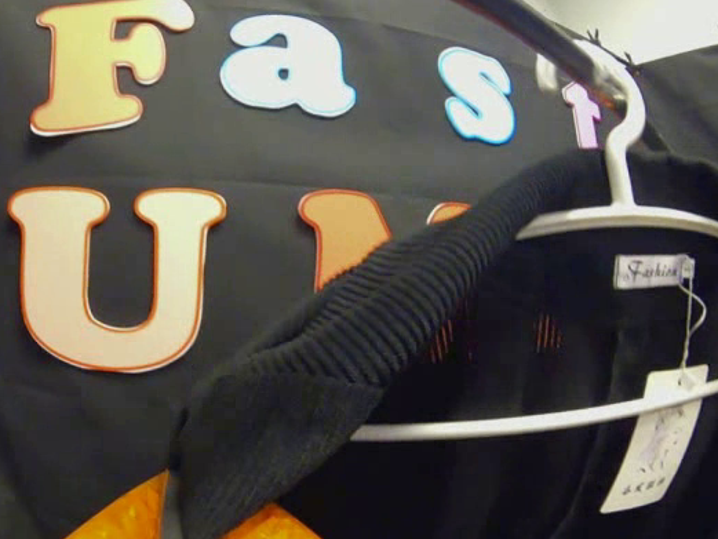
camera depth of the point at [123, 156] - 22.7 inches
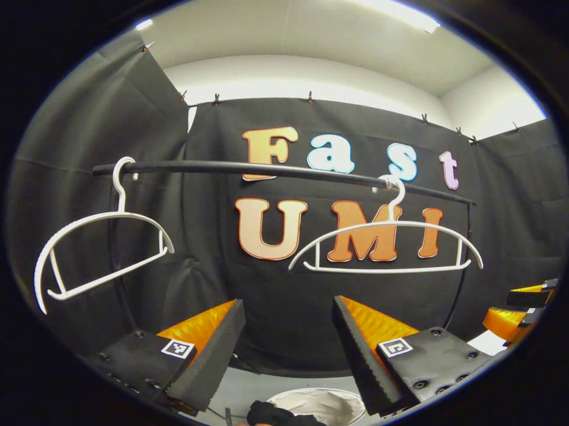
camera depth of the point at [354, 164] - 34.6 inches
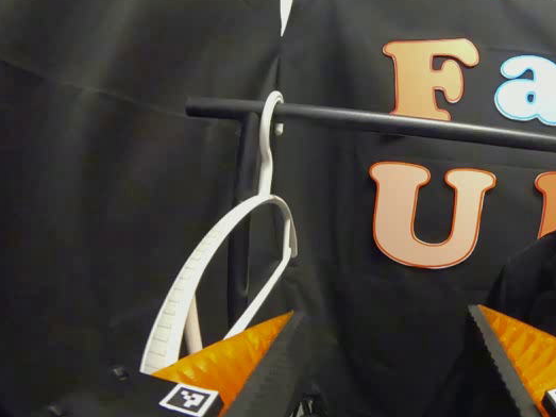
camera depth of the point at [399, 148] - 34.2 inches
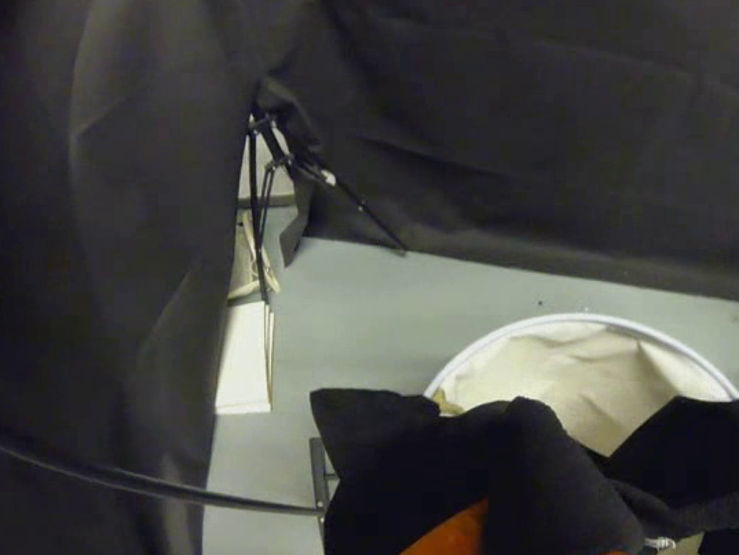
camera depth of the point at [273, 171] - 35.7 inches
